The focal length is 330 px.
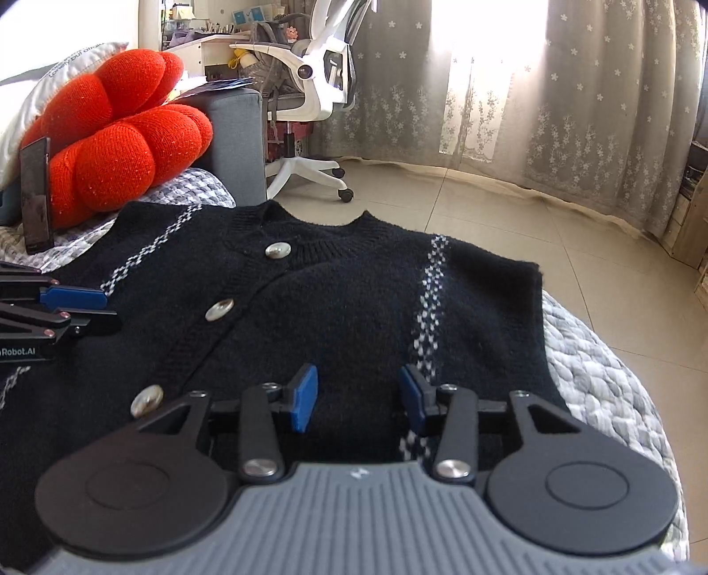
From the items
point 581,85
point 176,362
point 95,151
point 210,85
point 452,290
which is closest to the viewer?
point 176,362

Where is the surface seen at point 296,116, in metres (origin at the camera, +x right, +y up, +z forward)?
(-0.212, 0.626, 1.026)

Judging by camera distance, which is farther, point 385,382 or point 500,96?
point 500,96

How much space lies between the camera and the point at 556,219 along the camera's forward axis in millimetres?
1380

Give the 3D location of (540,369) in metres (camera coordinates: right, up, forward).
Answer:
(0.105, -0.043, 0.164)

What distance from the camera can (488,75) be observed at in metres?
1.303

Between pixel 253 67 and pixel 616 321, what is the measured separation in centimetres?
157.0

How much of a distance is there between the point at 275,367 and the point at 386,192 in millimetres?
1411

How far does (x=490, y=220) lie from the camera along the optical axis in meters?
1.304

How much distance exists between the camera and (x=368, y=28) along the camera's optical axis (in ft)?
4.285

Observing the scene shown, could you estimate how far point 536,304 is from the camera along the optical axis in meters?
0.202

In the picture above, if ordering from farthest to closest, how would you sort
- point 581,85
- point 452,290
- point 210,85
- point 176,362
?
1. point 581,85
2. point 210,85
3. point 452,290
4. point 176,362

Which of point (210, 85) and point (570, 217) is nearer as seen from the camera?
point (210, 85)

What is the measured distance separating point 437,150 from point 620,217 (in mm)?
1154

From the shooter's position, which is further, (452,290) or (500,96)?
(500,96)

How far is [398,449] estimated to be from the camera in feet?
0.425

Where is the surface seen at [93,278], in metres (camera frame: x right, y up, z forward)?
(-0.227, 0.013, 0.217)

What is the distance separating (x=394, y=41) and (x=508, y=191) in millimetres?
1015

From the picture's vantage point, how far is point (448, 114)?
151.3cm

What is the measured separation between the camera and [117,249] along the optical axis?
0.819 feet

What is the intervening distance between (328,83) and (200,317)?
1.144m

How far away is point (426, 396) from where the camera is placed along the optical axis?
98 millimetres

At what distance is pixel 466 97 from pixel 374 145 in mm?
593
